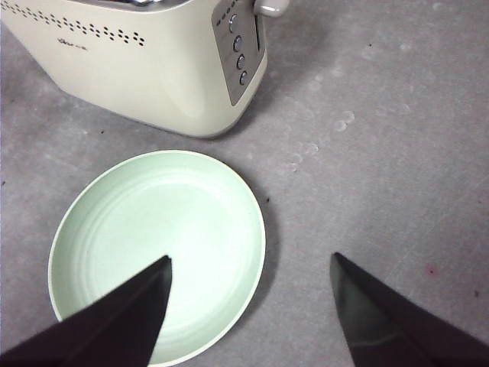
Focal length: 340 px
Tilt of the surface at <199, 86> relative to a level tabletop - 88°
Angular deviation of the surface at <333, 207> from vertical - 90°
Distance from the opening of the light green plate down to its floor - 24 mm
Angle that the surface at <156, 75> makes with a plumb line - 1°
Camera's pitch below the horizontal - 63°
